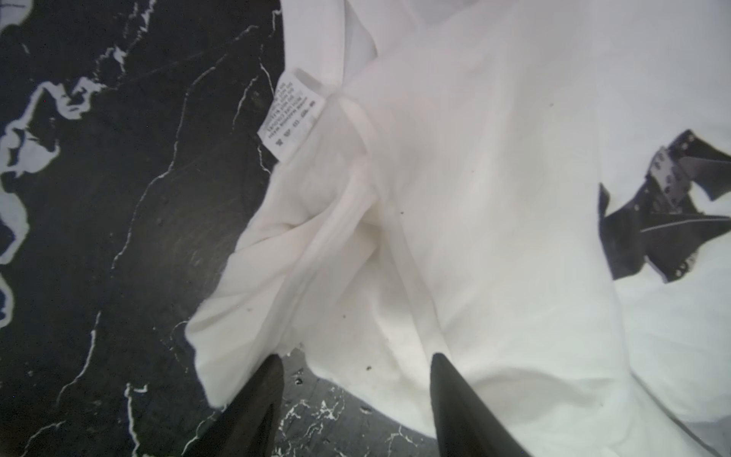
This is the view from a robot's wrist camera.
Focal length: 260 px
> how far ahead along the gripper direction is the small sewn label
Use centimetres.
That'd be 5.9 centimetres.
> In the eye-in-hand camera, how far vertically is the small sewn label from the gripper's approach line, in centimetres?
Estimate: 7.7 centimetres up.
> Left or right of the claw is the small sewn label?
Looks like left.
